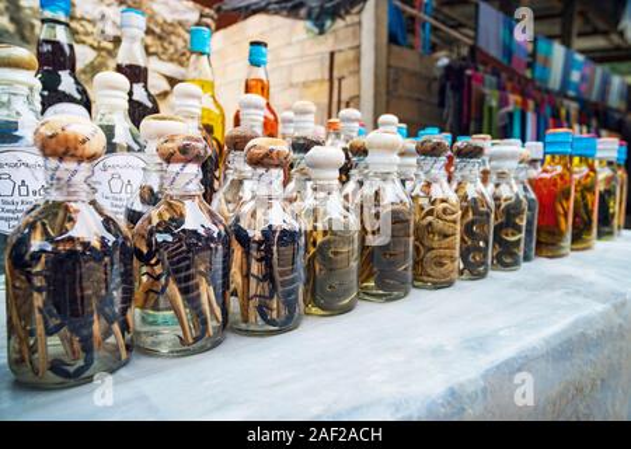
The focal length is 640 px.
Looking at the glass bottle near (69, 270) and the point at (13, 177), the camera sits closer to the glass bottle near (69, 270).
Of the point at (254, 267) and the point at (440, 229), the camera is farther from the point at (440, 229).
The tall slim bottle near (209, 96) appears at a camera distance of 64 cm.
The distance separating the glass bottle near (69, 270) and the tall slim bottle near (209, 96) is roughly 32 cm.
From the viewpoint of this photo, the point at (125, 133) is 51 cm away.
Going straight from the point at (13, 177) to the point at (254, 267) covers 20 cm.
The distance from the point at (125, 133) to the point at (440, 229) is 28 cm.
